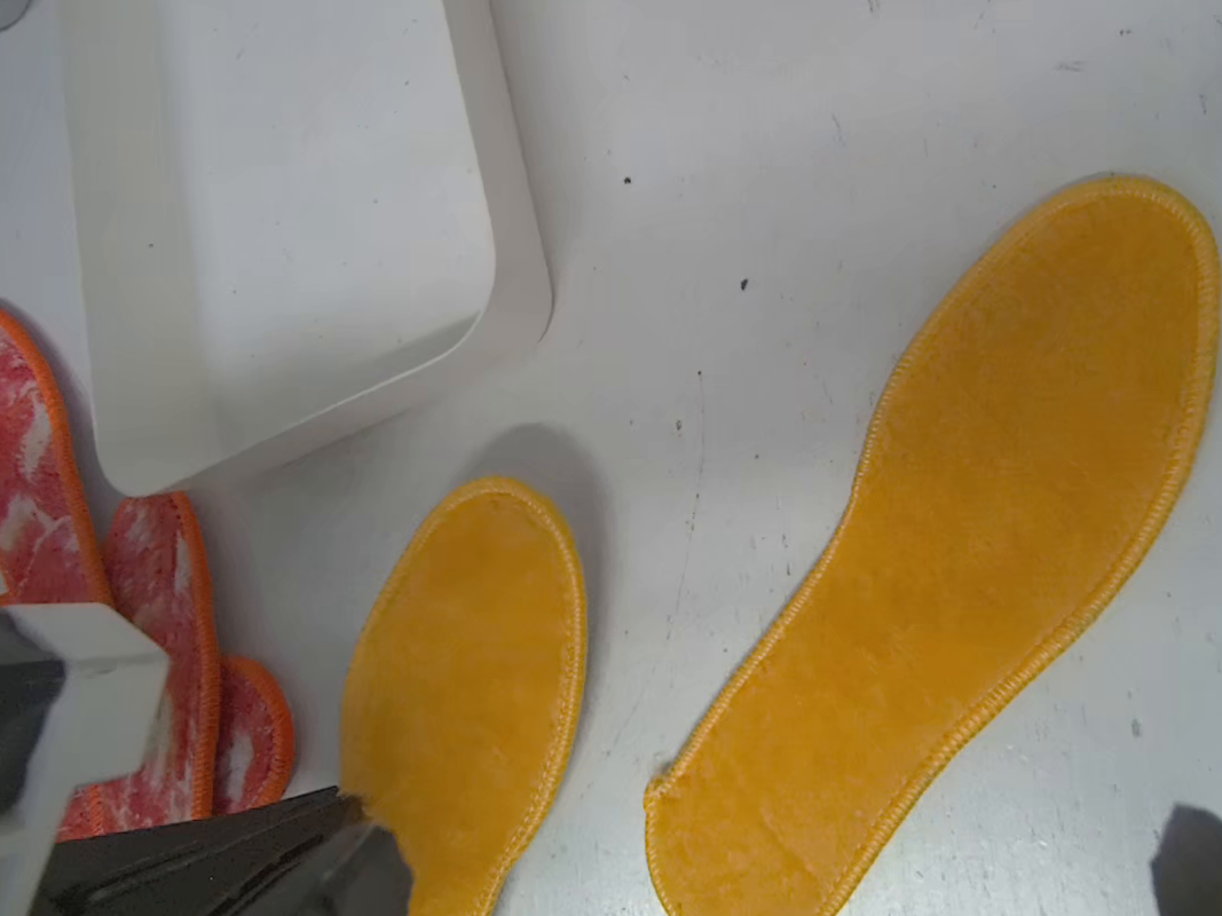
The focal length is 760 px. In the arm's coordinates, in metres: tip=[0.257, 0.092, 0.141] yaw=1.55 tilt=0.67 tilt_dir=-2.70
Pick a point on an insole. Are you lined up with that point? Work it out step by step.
Insole: pixel (1045, 402)
Where the gripper would land if lowered straight down: (875, 660)
Offset right in the image: about 0.048 m
Offset up in the image: about 0.067 m
Image right, in the arm's axes = (cos(yaw), sin(yaw)) = (cos(1.55), sin(1.55)) = (0.021, 1.000)
Image up, in the arm's axes = (-sin(yaw), cos(yaw)) = (-1.000, 0.021)
Move = offset right * image right + offset up * image up = 0.048 * (0.021, 1.000) + 0.067 * (-1.000, 0.021) = (-0.066, 0.049) m
Goal = tip + move = (0.257, 0.092) + (-0.066, 0.049) = (0.191, 0.141) m
Length of the move = sqrt((-0.066)^2 + 0.049^2) = 0.082 m
Lined up (within 0.02 m)? 0.082 >= 0.02, so no
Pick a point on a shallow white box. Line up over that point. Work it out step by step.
Shallow white box: pixel (312, 254)
Where the gripper would land if lowered straight down: (875, 660)
Offset right in the image: about -0.220 m
Offset up in the image: about 0.132 m
Image right, in the arm's axes = (cos(yaw), sin(yaw)) = (cos(1.55), sin(1.55)) = (0.021, 1.000)
Image up, in the arm's axes = (-sin(yaw), cos(yaw)) = (-1.000, 0.021)
Move = offset right * image right + offset up * image up = -0.220 * (0.021, 1.000) + 0.132 * (-1.000, 0.021) = (-0.137, -0.217) m
Goal = tip + move = (0.257, 0.092) + (-0.137, -0.217) = (0.120, -0.125) m
Length of the move = sqrt((-0.137)^2 + (-0.217)^2) = 0.257 m
Lined up to begin with (within 0.02 m)? 0.257 >= 0.02, so no
